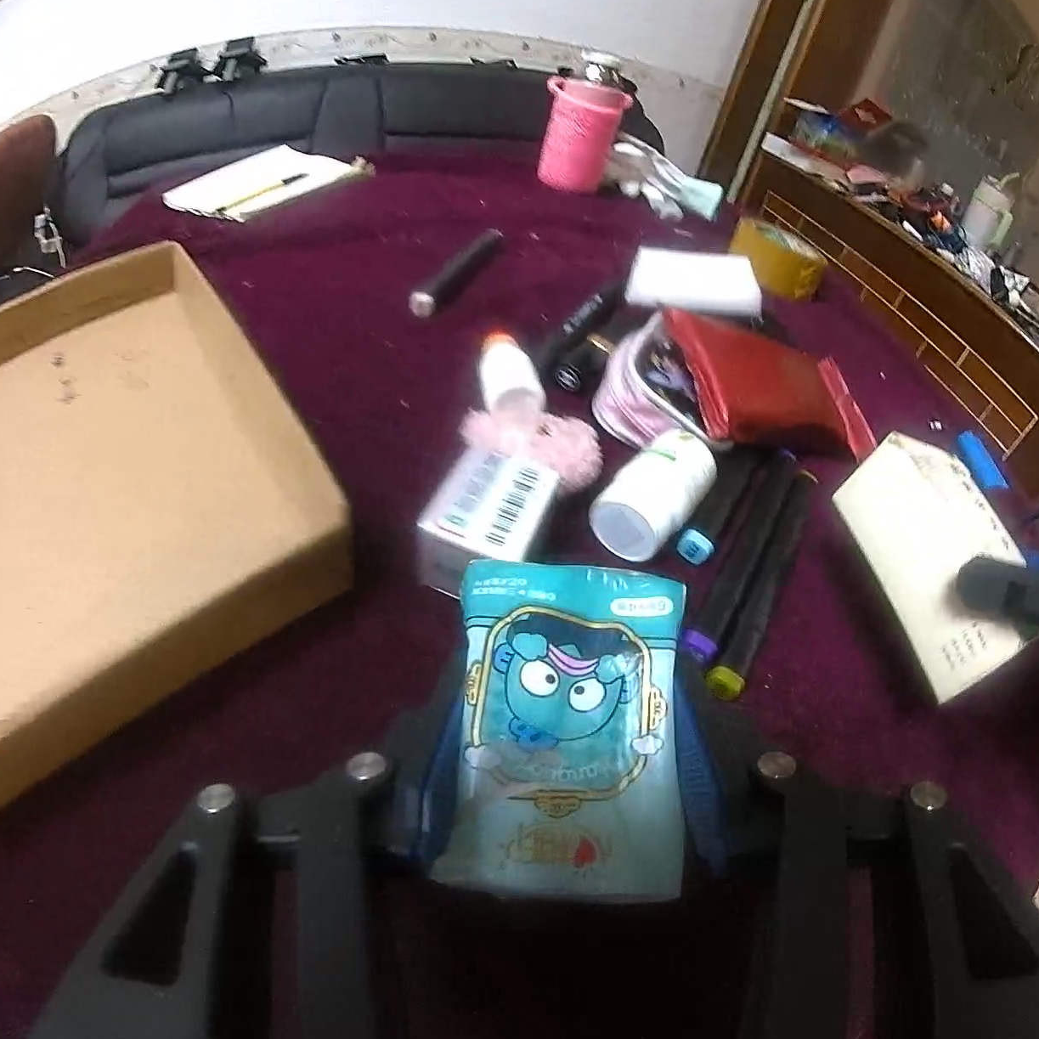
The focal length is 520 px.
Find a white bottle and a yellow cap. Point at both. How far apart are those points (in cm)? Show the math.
White bottle: at (510, 378), depth ≈ 23.1 cm
Yellow cap: at (731, 681), depth ≈ 17.7 cm
Offset in the image plane ≈ 15.0 cm
Depth offset = 23.1 − 17.7 = 5.4 cm
Straight-line distance = √(offset in the image plane² + depth offset²) = √(15.0² + 5.4²) = 15.9 cm
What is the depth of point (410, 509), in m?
0.204
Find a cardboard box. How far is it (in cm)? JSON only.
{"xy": [170, 543], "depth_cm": 15.8}
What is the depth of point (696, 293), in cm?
27.6
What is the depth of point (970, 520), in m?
0.162
